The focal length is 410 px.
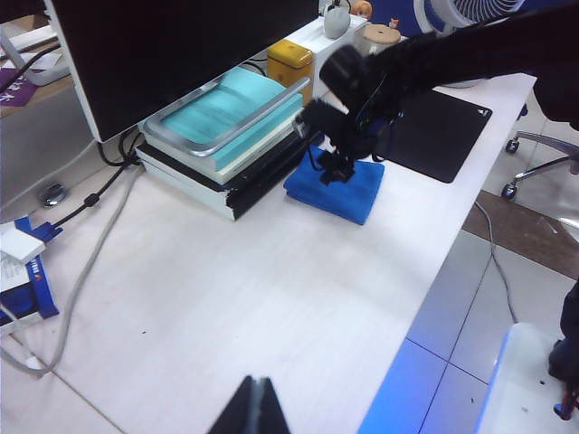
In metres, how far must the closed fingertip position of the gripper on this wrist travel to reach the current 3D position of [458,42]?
0.431

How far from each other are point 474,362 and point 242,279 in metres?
1.029

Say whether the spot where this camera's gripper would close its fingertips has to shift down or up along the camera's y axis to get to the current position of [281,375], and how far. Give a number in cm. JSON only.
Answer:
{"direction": "down", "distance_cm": 16.0}

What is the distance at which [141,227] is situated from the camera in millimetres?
672

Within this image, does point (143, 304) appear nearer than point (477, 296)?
Yes

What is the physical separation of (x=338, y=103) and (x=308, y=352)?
622 mm

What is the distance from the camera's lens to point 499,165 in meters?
2.027

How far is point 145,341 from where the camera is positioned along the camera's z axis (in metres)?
0.539

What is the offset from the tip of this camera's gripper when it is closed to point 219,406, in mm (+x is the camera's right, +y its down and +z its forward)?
(-83, 185, 394)

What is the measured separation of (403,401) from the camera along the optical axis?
1.223 meters

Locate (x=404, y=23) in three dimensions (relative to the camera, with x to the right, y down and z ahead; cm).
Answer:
(31.0, -56.3, 119.0)

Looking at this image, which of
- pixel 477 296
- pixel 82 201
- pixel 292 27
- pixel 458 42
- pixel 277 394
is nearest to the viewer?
pixel 458 42

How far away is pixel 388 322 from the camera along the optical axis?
57.7 centimetres

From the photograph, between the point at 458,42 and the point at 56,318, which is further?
the point at 56,318

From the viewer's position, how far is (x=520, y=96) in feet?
3.372

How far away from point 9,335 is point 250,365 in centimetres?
31.5

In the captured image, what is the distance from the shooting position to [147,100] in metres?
0.568

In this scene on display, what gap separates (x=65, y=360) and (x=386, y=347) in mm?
411

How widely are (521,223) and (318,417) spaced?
159.7 cm

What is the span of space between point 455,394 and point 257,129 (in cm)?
102.4

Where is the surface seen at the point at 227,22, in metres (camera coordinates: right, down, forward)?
(-0.107, -0.300, 0.631)

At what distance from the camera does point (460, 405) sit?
1.225 m

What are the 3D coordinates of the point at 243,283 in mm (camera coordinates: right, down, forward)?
(-79, 97, 607)

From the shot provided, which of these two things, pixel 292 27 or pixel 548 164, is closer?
pixel 292 27

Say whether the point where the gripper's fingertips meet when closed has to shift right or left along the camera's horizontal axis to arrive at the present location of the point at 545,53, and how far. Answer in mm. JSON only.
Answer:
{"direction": "right", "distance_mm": 229}

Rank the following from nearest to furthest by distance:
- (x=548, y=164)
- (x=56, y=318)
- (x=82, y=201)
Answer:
(x=56, y=318)
(x=82, y=201)
(x=548, y=164)

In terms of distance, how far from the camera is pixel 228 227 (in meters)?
0.682
